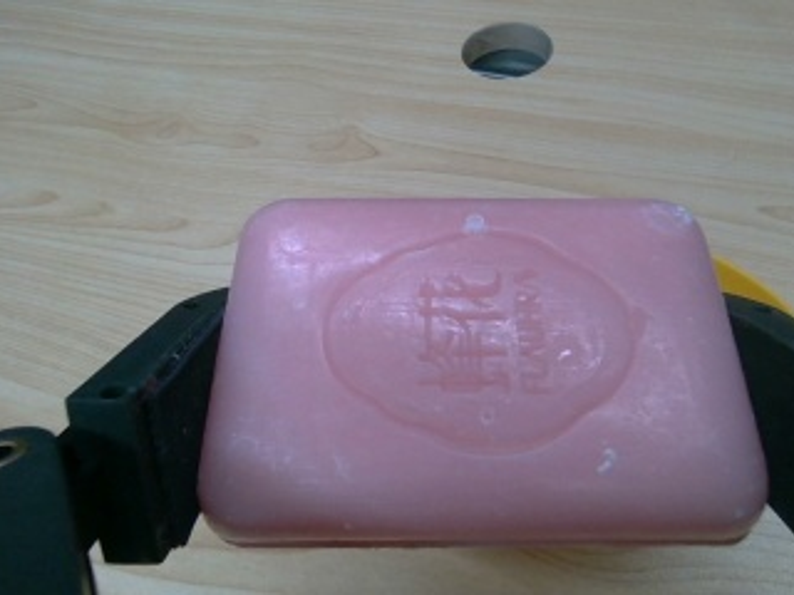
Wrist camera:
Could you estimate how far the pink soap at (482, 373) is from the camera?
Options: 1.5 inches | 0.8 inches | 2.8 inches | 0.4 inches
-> 2.8 inches
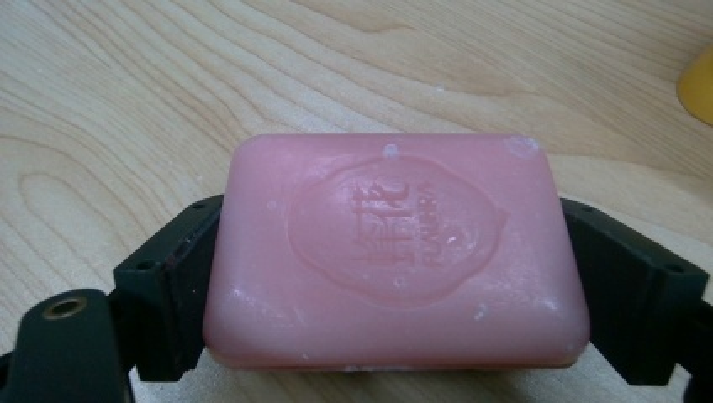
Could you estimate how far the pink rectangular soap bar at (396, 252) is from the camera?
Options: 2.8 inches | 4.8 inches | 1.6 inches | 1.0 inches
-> 2.8 inches
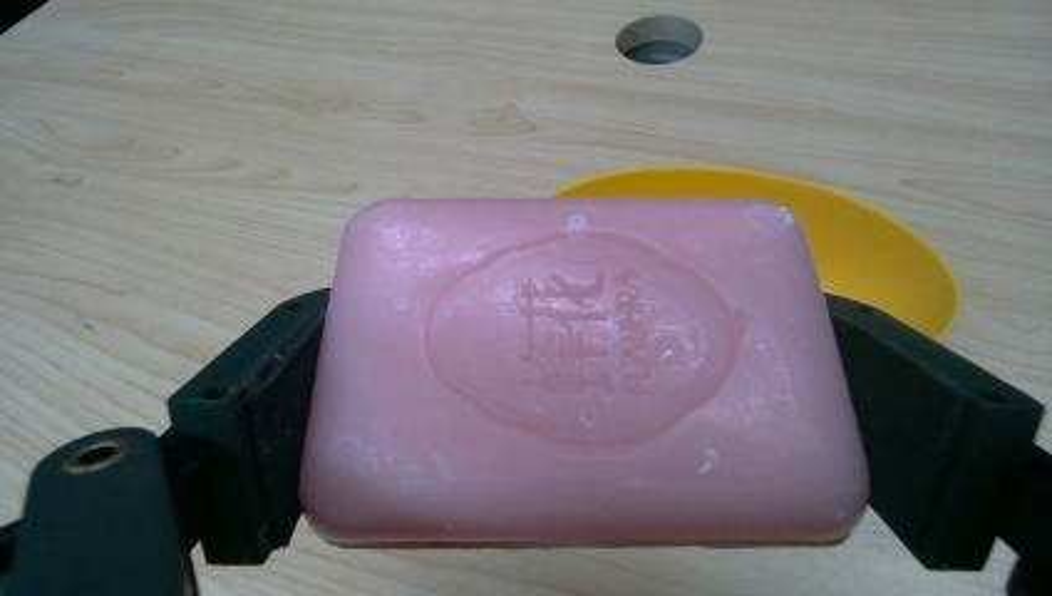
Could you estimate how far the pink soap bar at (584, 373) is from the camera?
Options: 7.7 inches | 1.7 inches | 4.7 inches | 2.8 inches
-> 2.8 inches
